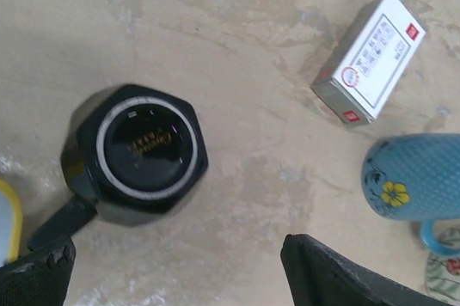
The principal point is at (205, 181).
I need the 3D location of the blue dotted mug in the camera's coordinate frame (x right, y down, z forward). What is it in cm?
(18.2, -0.4, 28.8)

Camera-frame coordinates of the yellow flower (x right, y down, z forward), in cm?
(16.5, 1.2, 32.2)

